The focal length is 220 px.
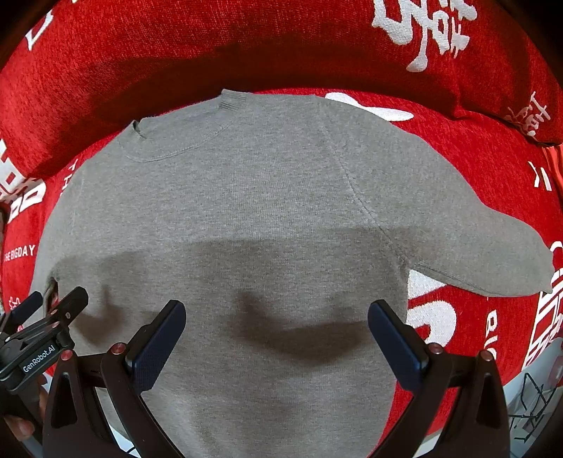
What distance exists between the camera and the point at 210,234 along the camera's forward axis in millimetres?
171

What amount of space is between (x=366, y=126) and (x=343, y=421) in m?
0.289

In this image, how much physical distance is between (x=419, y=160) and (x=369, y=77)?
0.375 ft

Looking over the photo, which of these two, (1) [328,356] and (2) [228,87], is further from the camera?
(2) [228,87]

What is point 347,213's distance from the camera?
16.9cm

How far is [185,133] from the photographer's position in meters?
0.207

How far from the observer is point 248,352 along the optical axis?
0.161 meters

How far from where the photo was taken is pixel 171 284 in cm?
16.8

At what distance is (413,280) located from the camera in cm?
17.1

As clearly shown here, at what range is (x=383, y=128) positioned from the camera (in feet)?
0.627

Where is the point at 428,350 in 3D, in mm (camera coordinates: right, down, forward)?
(59, 44, 63)

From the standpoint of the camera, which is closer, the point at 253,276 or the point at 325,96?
the point at 253,276

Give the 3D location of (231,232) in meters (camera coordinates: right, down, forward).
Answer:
(-0.038, -0.006, 0.170)

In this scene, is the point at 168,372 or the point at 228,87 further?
the point at 228,87

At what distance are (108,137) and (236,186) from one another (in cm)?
26.3

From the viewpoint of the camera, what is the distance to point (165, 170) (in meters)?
0.193

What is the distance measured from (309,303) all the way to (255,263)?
5.2 centimetres

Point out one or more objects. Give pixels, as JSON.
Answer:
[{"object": "wire rack", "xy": [531, 412]}]
